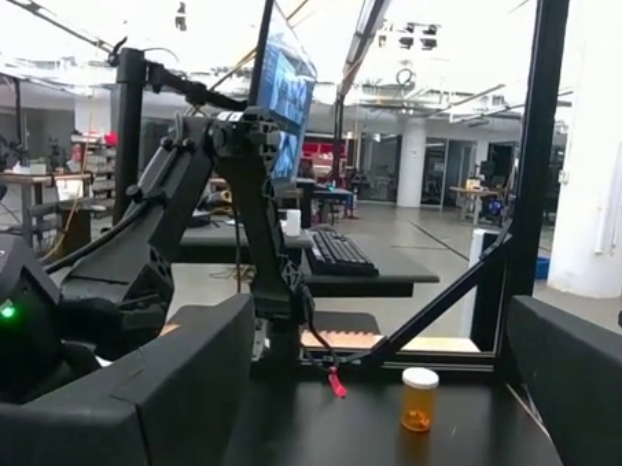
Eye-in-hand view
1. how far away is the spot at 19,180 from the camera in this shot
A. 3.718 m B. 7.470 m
A. 3.718 m
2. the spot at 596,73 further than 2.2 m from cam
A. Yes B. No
A. Yes
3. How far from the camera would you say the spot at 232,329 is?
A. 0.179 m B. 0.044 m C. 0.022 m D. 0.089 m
D. 0.089 m
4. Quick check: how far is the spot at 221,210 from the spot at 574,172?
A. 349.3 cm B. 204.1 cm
A. 349.3 cm
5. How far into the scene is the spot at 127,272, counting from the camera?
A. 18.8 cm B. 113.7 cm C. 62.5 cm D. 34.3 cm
D. 34.3 cm
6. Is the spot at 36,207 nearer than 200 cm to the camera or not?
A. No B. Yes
A. No
